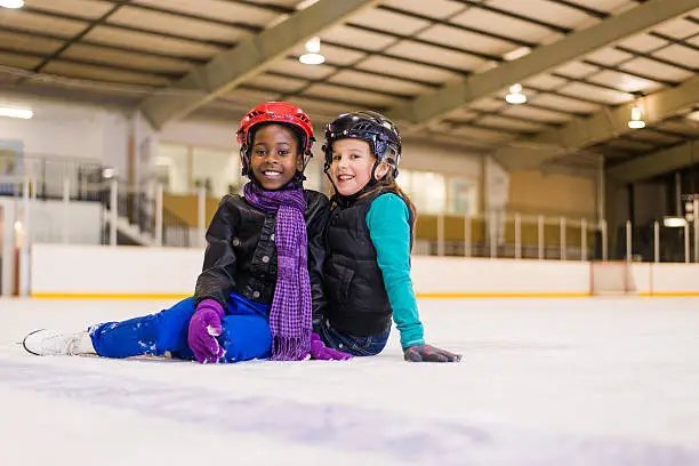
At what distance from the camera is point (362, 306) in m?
3.41

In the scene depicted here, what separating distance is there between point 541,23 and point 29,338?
1518 centimetres

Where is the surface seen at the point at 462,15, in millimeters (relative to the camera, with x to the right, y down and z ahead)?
(2151, -4160, 16594)

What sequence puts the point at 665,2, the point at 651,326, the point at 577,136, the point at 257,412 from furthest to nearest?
the point at 577,136 > the point at 665,2 > the point at 651,326 > the point at 257,412

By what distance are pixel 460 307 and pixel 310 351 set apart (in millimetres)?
7324

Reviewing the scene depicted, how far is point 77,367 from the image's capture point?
9.97 ft

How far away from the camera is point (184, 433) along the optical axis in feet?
6.33

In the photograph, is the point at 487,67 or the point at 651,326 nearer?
the point at 651,326

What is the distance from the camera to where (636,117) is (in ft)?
74.9

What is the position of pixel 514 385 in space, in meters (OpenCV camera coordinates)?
(0.49, 0.46, 2.59)

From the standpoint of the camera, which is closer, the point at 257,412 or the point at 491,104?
the point at 257,412

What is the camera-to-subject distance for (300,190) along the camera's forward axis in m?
3.46

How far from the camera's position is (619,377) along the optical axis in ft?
9.32

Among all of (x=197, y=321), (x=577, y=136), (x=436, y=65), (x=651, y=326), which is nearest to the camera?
(x=197, y=321)

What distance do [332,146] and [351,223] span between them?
0.33m

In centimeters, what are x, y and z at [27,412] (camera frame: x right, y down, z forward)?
(-82, 46, 222)

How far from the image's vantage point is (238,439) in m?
1.87

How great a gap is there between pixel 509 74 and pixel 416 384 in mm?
17256

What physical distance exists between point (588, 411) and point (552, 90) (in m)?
20.6

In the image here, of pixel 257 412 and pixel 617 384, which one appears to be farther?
pixel 617 384

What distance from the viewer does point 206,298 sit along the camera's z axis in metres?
3.19

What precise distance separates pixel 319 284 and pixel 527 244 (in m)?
14.4

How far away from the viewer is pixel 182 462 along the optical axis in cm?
166
